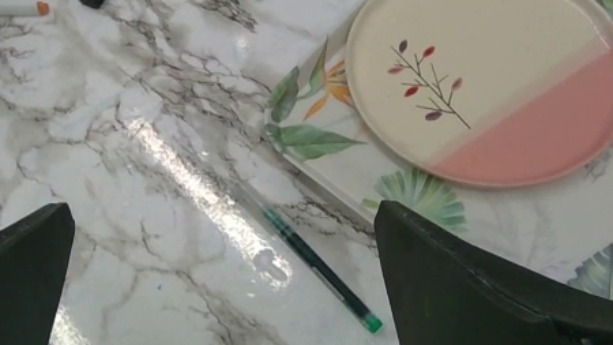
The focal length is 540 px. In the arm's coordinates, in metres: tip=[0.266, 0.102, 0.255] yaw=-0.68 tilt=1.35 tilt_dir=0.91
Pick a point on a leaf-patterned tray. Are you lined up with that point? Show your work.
Leaf-patterned tray: at (591, 229)
Where the gripper would land, going straight down: (271, 336)
Offset right in the picture: about 0.221 m
Offset up in the picture: about 0.061 m
Picture right, in the arm's axes = (cos(yaw), sin(yaw)) = (cos(-0.68), sin(-0.68)) = (0.778, -0.629)
Picture up, in the arm's axes = (-sin(yaw), cos(yaw)) = (0.629, 0.778)
Move = offset right * picture right + offset up * picture up = 0.221 * (0.778, -0.629) + 0.061 * (0.629, 0.778) = (0.210, -0.092) m
New position = tip + move = (0.266, 0.102) + (0.210, -0.092) = (0.476, 0.010) m
Distance to move = sqrt(0.210^2 + (-0.092)^2) = 0.229 m
Lined up (within 0.02 m)? 0.229 >= 0.02, so no
